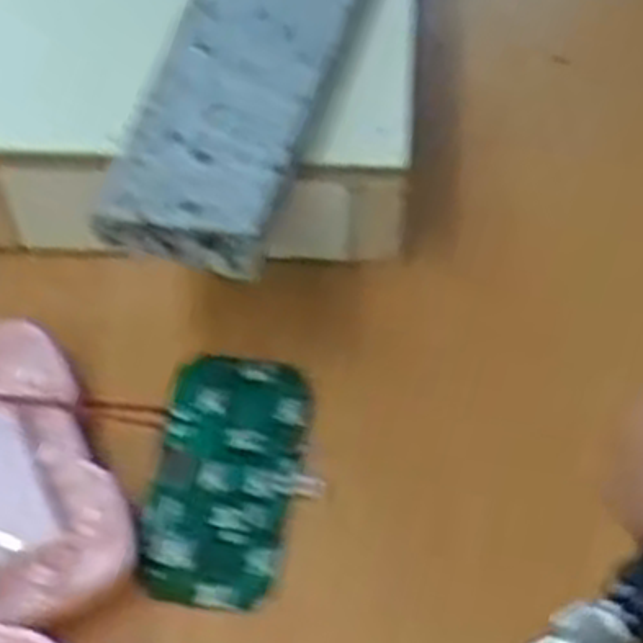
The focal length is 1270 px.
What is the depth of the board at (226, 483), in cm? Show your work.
Edges: (261, 359), (200, 608)
True size ~ 7.1 cm
Size in the image = sqrt((261 - 200)**2 + (608 - 359)**2) = 256 px
Depth = focal length * true size / size in the image = 1270 * 7.1 / 256 = 35.2 cm
